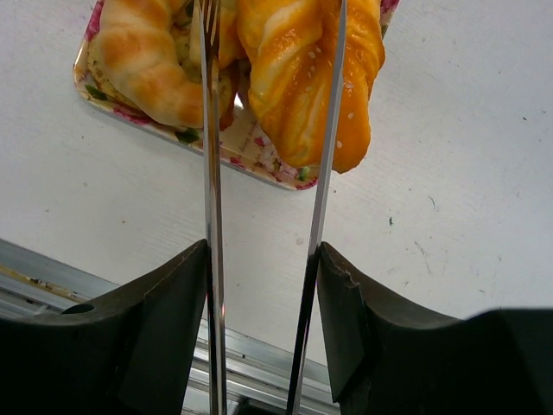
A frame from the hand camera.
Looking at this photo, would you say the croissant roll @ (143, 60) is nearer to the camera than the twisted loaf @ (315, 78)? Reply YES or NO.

NO

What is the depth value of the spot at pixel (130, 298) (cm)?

about 8.4cm

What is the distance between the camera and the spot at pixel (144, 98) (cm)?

about 22.5cm

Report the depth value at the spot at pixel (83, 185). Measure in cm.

about 28.0cm

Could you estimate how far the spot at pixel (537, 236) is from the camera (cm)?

about 34.0cm

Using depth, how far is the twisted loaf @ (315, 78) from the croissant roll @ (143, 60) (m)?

about 0.114m

